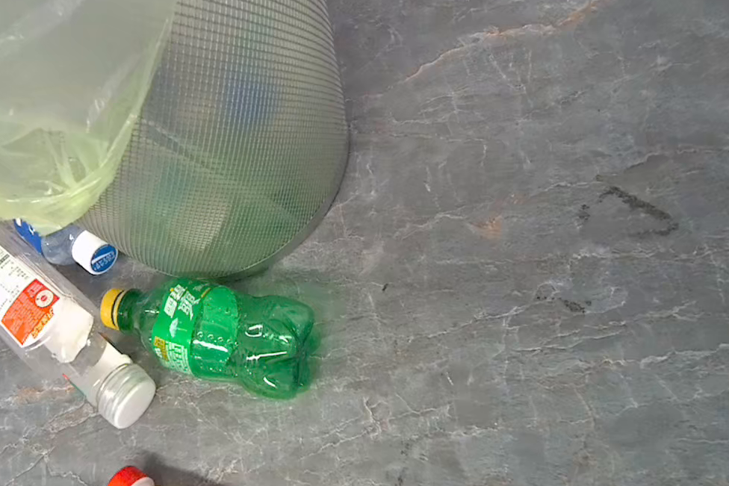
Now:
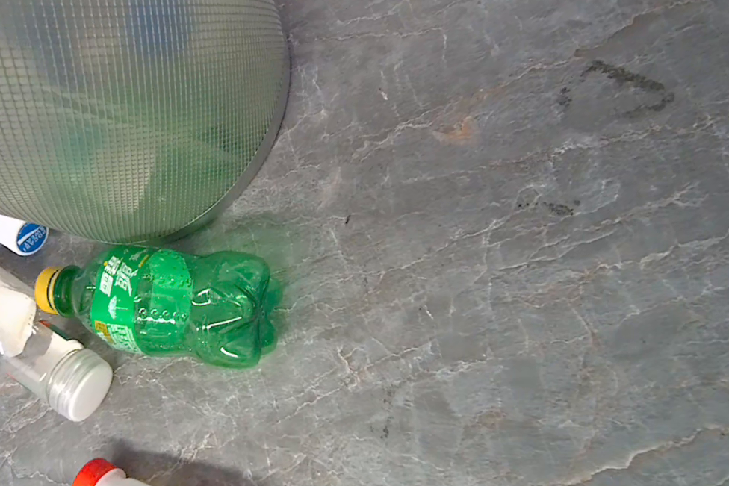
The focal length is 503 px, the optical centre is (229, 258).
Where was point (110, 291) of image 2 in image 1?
[173, 313]
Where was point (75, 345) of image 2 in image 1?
[125, 359]
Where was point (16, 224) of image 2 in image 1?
[96, 244]
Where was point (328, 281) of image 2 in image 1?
[361, 338]
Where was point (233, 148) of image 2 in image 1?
[294, 211]
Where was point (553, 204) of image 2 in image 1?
[568, 301]
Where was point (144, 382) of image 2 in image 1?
[182, 404]
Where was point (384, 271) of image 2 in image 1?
[412, 337]
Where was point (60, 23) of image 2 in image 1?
[195, 93]
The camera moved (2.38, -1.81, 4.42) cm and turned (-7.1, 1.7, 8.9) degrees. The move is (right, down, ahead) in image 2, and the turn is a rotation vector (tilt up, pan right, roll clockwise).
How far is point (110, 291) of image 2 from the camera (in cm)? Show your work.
In image 1: (173, 313)
Lens distortion: small
With the camera's turn undone = (173, 313) rotated by (7.1, -1.7, -8.9) degrees = (163, 260)
Disparity in x = 163 - 110 = 53 px
Pixels from centre = 163 - 229 = -66 px
Depth = (focal length * move right - pixels from centre * move ahead) / disparity = (503 * 2.38 - (-66) * 4.42) / 53 = (1197.14 - (-291.72)) / 53 = 1488.86 / 53 = 28.1 cm
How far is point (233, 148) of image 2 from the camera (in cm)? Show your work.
In image 1: (294, 211)
Lens distortion: small, but non-square pixels can throw off triangulation
Depth by eye: about 29.5 cm
